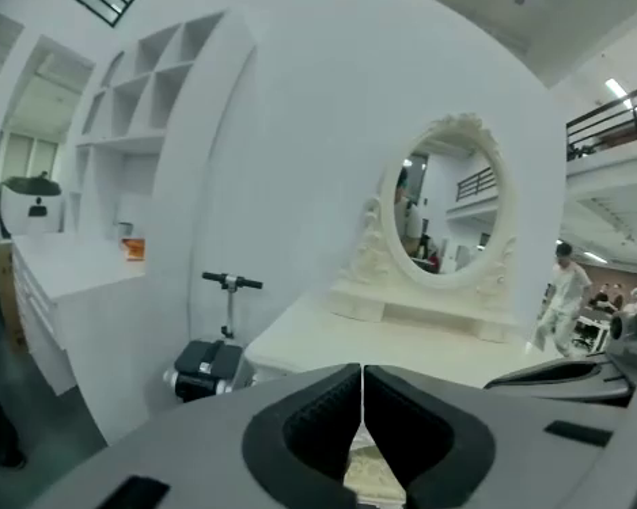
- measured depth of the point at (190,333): 0.940 m.
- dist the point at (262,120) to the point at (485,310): 1.194 m.
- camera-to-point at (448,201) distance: 0.689 m.
